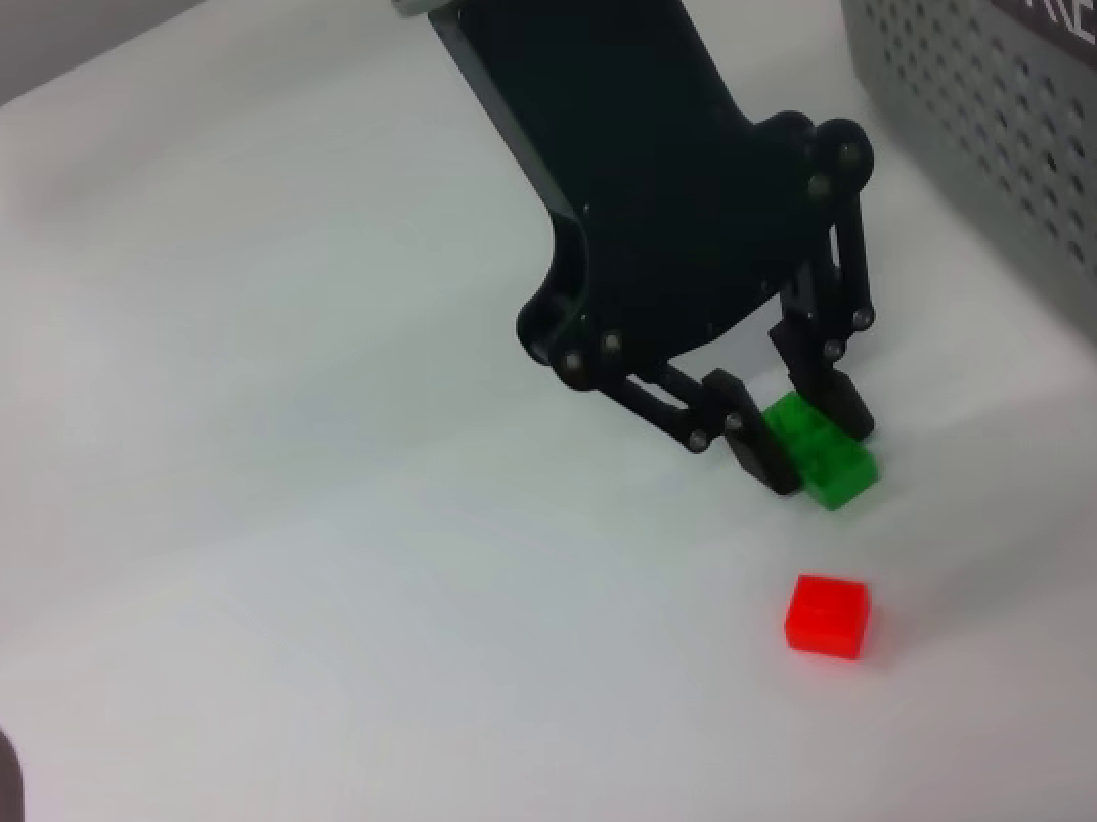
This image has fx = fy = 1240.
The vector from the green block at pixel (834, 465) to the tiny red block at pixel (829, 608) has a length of 0.040 metres.
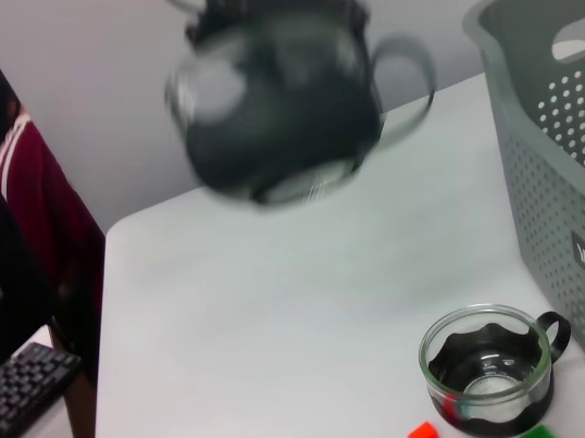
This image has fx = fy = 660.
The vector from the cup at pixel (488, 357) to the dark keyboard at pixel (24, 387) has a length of 0.653 metres.
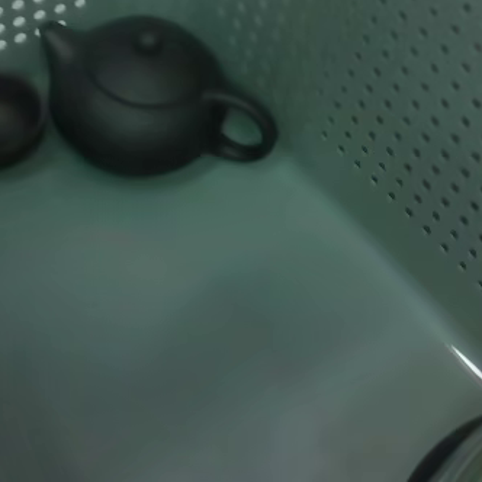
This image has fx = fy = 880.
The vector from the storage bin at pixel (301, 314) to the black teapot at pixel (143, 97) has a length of 0.113 metres.
